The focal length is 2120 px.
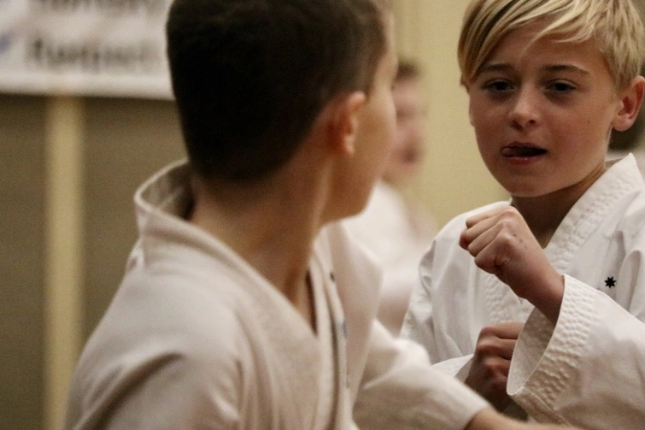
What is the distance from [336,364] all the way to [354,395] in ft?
0.51

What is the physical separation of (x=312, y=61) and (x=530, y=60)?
37.4 inches

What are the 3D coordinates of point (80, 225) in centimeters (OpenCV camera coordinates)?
(-99, 4, 869)

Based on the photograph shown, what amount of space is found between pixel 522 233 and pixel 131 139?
233 inches

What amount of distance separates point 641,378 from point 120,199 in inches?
236

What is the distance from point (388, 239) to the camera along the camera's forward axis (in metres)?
7.95

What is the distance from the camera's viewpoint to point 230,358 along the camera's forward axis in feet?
7.38

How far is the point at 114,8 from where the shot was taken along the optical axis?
855 centimetres

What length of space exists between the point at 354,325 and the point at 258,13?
59 centimetres

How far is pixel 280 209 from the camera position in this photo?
248cm

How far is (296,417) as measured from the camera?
244 cm

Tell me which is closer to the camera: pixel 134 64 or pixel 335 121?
pixel 335 121

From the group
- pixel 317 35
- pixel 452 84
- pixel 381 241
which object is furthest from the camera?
pixel 452 84

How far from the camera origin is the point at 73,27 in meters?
8.50

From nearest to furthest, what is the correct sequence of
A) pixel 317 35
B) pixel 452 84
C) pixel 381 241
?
pixel 317 35
pixel 381 241
pixel 452 84

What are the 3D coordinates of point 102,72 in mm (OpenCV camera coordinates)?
(-882, -573, 8559)

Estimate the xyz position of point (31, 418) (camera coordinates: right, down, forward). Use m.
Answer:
(-1.17, 0.81, 8.51)

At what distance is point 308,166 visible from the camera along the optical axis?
98.0 inches

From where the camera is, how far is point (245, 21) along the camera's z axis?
233cm

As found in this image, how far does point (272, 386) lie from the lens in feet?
7.80

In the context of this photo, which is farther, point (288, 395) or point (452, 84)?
point (452, 84)

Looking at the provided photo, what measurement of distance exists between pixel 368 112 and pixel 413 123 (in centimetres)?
614
